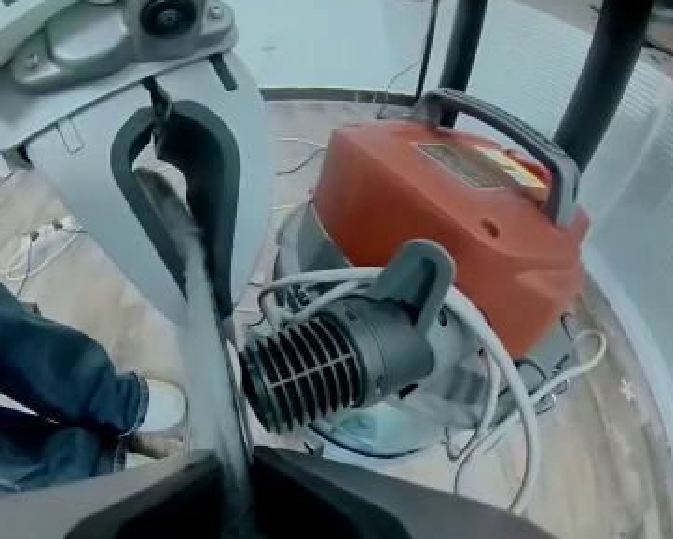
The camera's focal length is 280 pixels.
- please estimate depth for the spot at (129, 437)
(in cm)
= 34.5
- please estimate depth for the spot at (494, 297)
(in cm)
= 15.8
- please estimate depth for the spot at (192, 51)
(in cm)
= 8.9
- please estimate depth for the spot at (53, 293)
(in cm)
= 48.7
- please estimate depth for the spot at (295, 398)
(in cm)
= 12.6
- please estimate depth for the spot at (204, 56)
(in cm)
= 9.4
